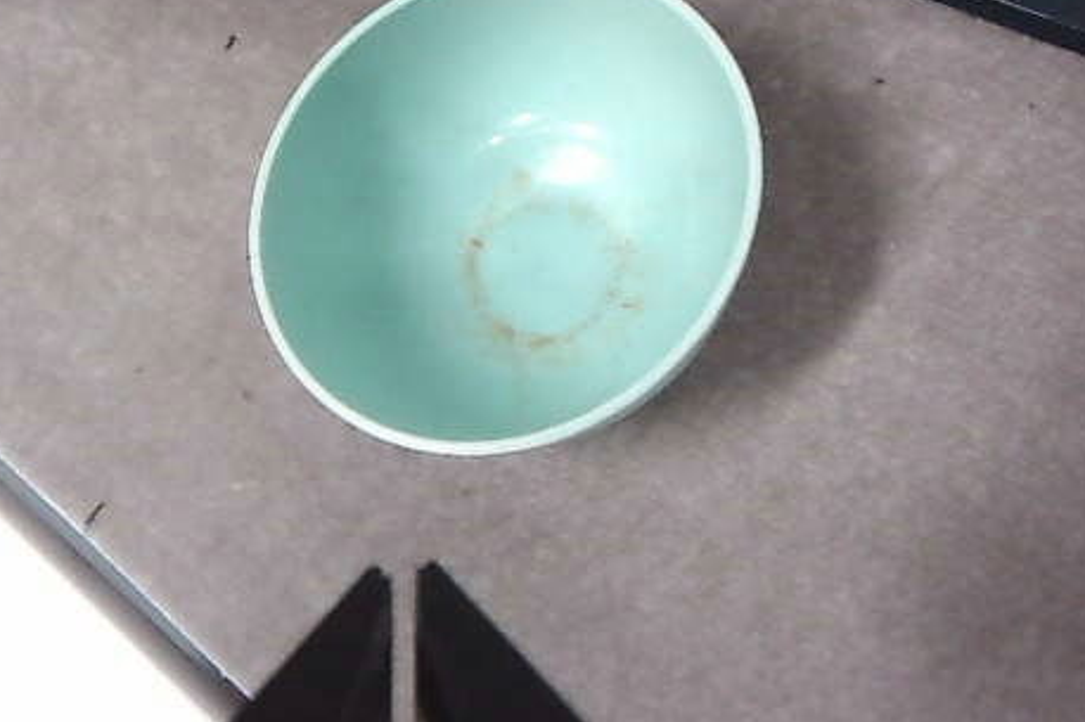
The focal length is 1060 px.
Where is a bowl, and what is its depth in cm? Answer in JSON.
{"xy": [510, 204], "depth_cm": 29.1}
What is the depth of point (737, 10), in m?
0.289
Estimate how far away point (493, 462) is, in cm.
28.3
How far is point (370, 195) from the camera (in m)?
0.284
